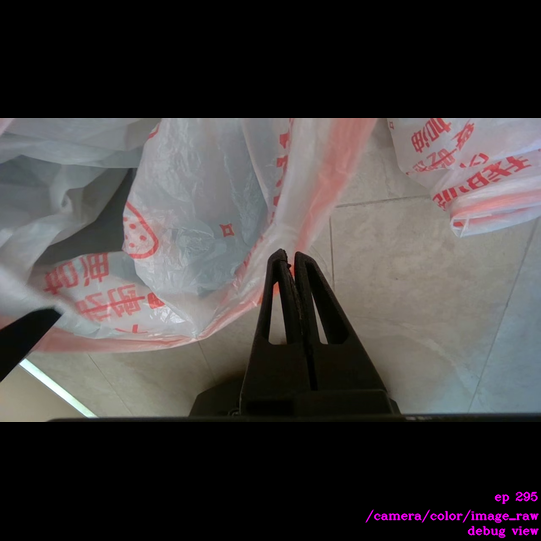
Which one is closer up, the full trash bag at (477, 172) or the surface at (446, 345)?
the full trash bag at (477, 172)
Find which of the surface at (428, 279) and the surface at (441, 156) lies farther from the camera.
the surface at (428, 279)
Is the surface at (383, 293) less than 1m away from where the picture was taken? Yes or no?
yes
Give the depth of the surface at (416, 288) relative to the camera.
about 0.478m
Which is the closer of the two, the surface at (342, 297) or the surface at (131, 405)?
the surface at (342, 297)
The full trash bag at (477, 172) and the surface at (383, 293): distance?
about 0.281m
